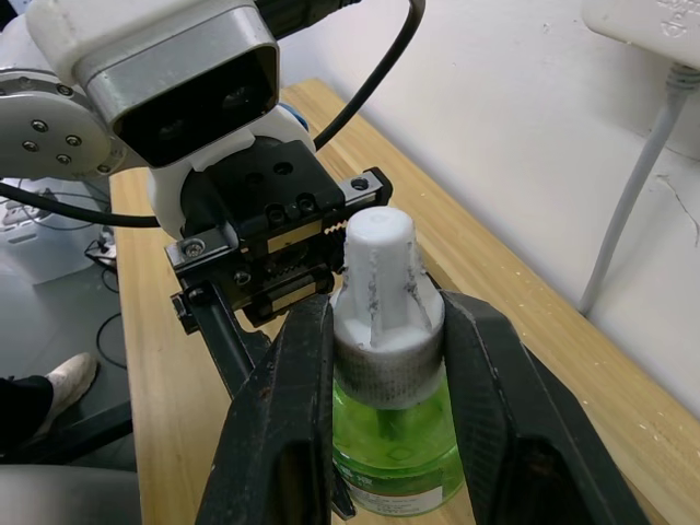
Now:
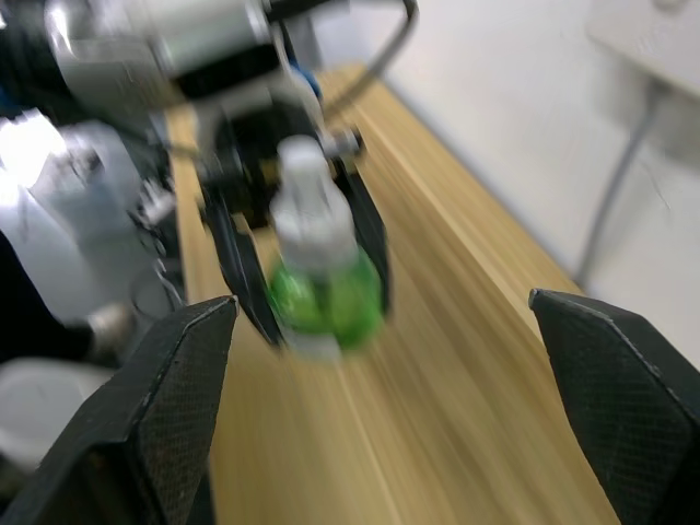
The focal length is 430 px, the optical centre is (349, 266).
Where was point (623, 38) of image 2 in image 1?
[642, 22]
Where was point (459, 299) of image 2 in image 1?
hidden
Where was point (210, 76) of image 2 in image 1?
moved
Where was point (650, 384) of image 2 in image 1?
on the gripper
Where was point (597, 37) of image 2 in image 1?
[604, 24]
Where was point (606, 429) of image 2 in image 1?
on the gripper
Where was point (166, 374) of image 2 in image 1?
on the gripper
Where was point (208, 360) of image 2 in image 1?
on the gripper
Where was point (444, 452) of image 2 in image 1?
out of view
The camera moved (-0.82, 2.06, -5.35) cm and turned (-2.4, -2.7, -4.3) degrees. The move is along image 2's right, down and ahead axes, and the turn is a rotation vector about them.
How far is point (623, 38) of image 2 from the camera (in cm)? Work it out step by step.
Same point in image 1: (642, 22)
Lens distortion: too large to triangulate
Estimated depth ≈ 20.2 cm
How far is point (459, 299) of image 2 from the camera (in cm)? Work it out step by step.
Same point in image 1: hidden, so can't triangulate
Estimated depth ≈ 36.6 cm
